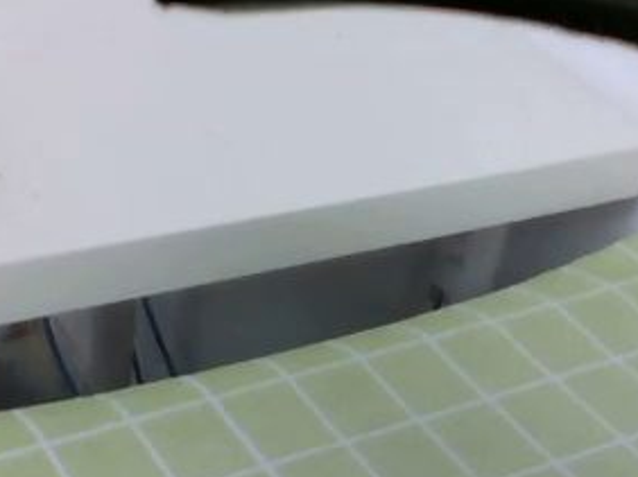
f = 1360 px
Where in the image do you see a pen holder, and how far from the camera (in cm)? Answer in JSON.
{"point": null, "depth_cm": null}

Quick one: depth of the white shelf near (102,181)? (Unit: cm) Answer in JSON.
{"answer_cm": 65.2}

